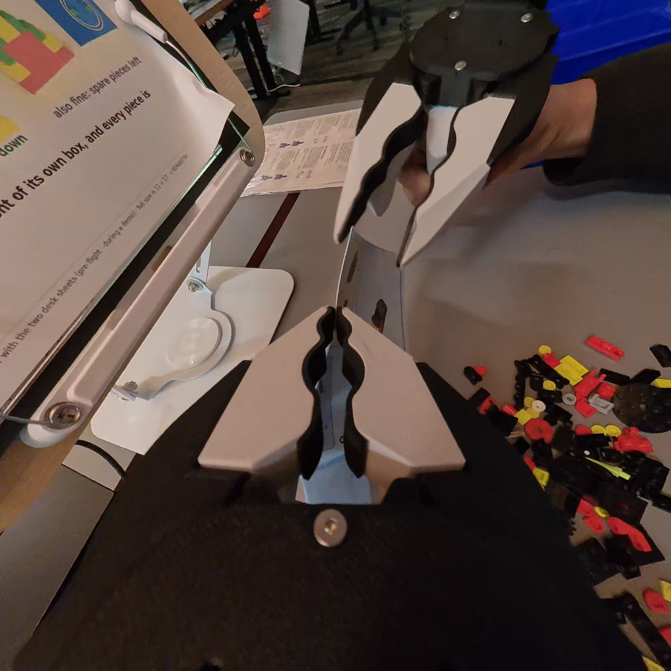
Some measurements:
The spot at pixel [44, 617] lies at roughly 0.210 m from the camera.
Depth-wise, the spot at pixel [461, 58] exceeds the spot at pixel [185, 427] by 0.084 m.
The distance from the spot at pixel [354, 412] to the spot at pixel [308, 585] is 0.039 m.
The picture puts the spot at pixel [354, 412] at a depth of 0.077 m.
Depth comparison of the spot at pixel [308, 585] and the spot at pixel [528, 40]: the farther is the spot at pixel [528, 40].
